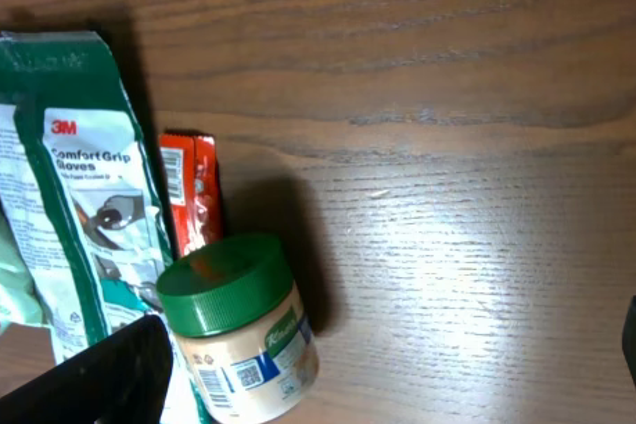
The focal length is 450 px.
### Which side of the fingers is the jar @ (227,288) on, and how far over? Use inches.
left: 3 inches

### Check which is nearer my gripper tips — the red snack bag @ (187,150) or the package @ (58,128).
the red snack bag

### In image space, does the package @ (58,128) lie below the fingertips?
no

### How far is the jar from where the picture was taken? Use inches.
8 inches

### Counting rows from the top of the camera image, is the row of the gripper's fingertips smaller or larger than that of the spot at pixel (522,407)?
smaller

